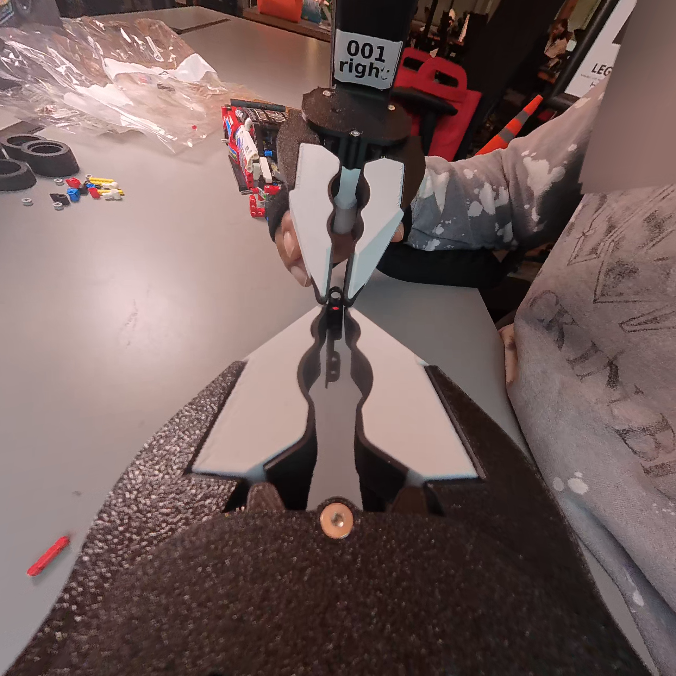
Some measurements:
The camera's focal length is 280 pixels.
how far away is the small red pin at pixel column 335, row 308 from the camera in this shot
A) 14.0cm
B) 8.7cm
A
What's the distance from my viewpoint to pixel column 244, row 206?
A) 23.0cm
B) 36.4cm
B
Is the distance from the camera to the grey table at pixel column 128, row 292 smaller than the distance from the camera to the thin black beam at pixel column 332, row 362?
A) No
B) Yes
A
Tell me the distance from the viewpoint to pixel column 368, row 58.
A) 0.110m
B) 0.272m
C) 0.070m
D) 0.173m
D
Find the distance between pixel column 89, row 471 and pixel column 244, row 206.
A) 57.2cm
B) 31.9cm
B
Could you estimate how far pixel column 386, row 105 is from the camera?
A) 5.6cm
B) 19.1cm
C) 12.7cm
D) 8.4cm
B
